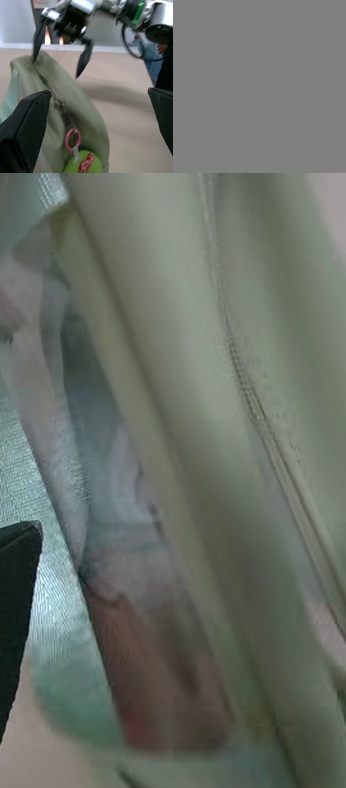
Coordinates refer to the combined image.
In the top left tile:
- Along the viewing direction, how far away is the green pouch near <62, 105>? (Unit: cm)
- approximately 17.6 centimeters
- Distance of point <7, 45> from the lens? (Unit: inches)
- approximately 31.7 inches
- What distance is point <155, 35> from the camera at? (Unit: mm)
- approximately 308 millimeters
